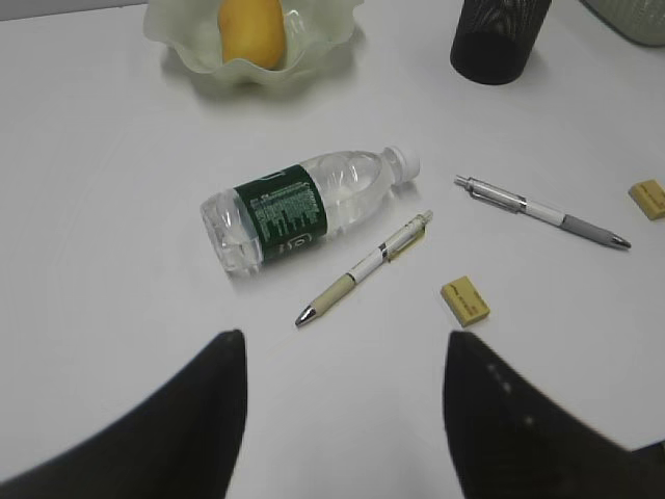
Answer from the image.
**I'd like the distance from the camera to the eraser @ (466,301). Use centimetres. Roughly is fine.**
Maybe 37 centimeters.

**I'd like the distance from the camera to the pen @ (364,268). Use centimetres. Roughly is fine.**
Maybe 39 centimeters.

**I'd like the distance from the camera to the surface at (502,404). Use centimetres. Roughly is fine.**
Maybe 8 centimeters.

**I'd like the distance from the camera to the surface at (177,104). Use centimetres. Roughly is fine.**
Maybe 50 centimeters.

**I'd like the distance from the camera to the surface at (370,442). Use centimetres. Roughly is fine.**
Maybe 32 centimeters.

